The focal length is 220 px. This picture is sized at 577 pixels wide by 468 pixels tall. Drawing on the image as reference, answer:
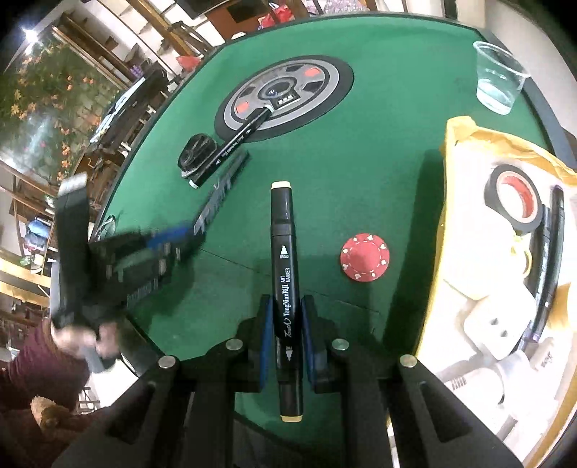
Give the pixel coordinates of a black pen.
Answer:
[551,252]

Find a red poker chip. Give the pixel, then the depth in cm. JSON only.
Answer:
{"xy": [364, 257], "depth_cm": 16.1}

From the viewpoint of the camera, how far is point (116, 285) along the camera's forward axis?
0.138 metres

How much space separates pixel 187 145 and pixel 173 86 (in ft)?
9.214

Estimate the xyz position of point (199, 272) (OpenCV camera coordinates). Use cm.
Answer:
(-9.3, 3.2, 22.3)

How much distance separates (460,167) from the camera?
0.142m

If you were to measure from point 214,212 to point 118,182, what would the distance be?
0.410 metres

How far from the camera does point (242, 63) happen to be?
38.6cm

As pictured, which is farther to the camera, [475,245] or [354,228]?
[354,228]

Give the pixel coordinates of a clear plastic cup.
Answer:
[499, 77]

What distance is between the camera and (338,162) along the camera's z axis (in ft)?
0.655

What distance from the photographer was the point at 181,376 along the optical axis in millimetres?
60

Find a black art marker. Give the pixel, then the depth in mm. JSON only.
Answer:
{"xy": [283, 252], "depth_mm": 121}

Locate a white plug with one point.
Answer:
[494, 324]

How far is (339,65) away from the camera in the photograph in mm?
254

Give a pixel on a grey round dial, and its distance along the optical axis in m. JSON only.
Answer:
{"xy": [284, 97], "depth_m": 0.268}

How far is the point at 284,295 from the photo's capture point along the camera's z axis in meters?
0.112

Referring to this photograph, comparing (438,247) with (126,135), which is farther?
(126,135)

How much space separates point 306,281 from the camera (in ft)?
0.578

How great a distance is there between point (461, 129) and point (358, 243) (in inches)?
5.09

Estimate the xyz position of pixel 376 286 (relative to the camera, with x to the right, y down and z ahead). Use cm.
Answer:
(6.6, 3.2, 15.3)

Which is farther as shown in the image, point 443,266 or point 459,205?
point 459,205
